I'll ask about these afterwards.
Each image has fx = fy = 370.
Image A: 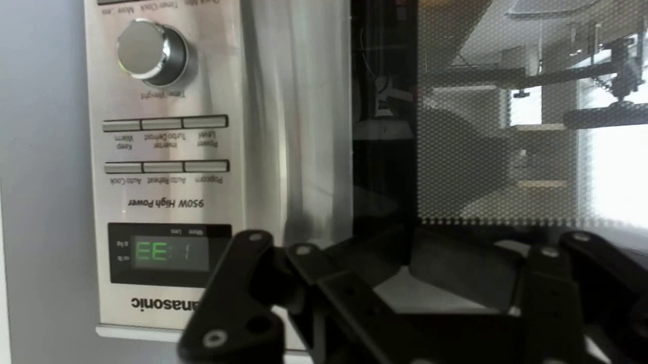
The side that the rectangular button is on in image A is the left.
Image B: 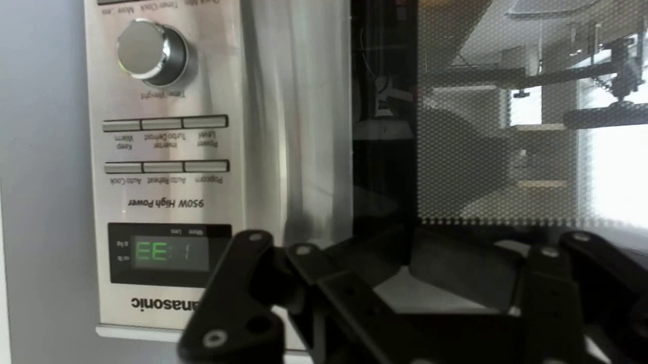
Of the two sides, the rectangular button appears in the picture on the left.
